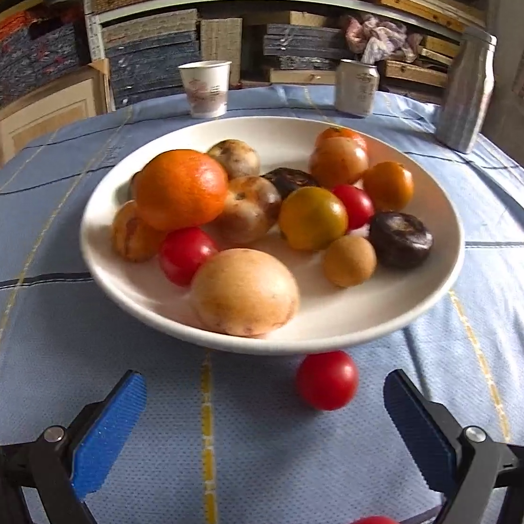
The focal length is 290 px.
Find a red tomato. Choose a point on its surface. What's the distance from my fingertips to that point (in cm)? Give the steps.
Where the fingertips would meet: pixel (263, 368), depth ≈ 13.1 cm
Red tomato: pixel (327, 381), depth ≈ 11.0 cm
Ahead = object depth - fingertip depth = 11.0 - 13.1 = -2.1 cm
Right of the fingertips ≈ 2.5 cm
Down from the fingertips ≈ 0.0 cm
Total distance = sqrt(ahead^2 + right^2 + down^2) = sqrt((-2.1)^2 + 2.5^2 + 0.0^2) = 3.3 cm
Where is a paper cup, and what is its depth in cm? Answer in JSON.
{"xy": [205, 89], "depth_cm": 32.3}
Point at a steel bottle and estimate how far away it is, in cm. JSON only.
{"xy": [465, 89], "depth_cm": 26.4}
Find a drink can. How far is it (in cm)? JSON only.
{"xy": [356, 87], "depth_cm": 33.6}
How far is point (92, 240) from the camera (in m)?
0.145
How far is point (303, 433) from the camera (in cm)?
11.8
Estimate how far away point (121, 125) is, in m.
0.366
